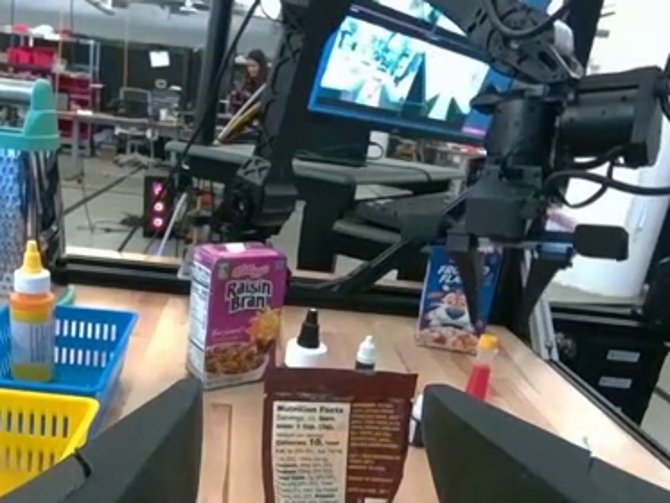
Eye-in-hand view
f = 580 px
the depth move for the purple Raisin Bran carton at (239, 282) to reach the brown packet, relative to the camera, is closer
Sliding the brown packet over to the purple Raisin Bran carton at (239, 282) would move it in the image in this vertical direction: up.
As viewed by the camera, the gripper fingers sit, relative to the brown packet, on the left.
